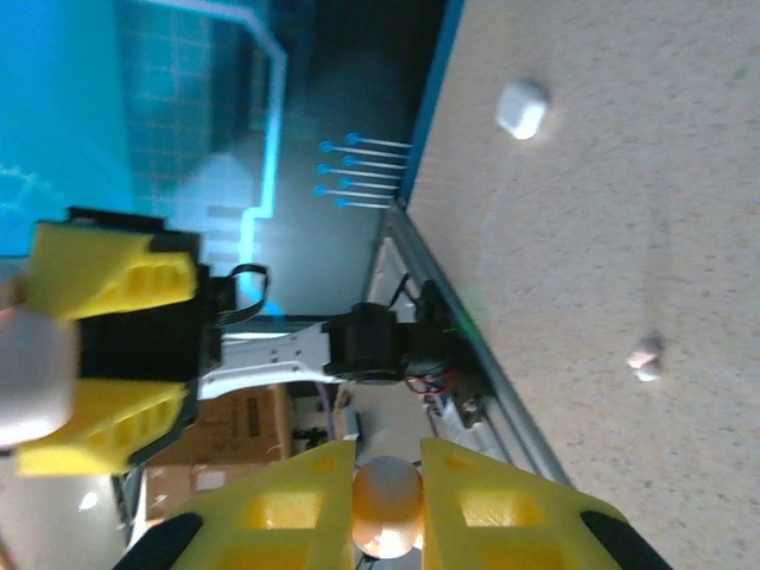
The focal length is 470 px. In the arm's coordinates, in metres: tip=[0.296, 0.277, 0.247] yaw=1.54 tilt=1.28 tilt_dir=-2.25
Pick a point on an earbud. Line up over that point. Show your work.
Earbud: pixel (388, 505)
Spot straight below the gripper: (388, 462)
Gap right in the image ≈ 0.004 m
Gap up in the image ≈ -0.007 m
Image right, in the arm's axes = (cos(yaw), sin(yaw)) = (cos(1.54), sin(1.54)) = (0.031, 1.000)
Image up, in the arm's axes = (-sin(yaw), cos(yaw)) = (-1.000, 0.031)
Move = gap right * image right + gap up * image up = 0.004 * (0.031, 1.000) + (-0.007) * (-1.000, 0.031) = (0.007, 0.004) m
Target = tip + move = (0.296, 0.277) + (0.007, 0.004) = (0.303, 0.281) m
Length of the move = sqrt(0.007^2 + 0.004^2) = 0.008 m
Already lined up (within 0.02 m)? 0.008 < 0.02, so yes
